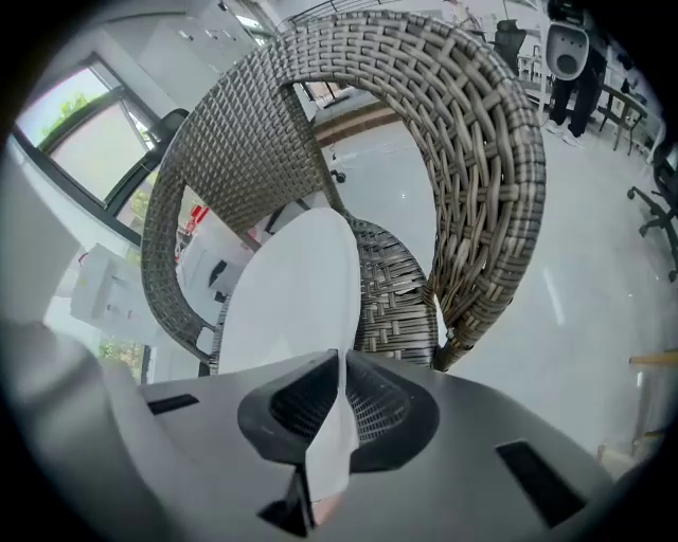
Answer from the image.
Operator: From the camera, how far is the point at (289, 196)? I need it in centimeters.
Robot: 27.8 cm, roughly.
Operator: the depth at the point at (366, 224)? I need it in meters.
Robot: Somewhere near 0.243 m.
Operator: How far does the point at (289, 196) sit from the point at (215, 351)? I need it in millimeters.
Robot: I get 343 mm.
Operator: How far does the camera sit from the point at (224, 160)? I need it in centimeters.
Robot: 21.6 cm or so.
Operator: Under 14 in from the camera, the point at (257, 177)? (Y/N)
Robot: Y
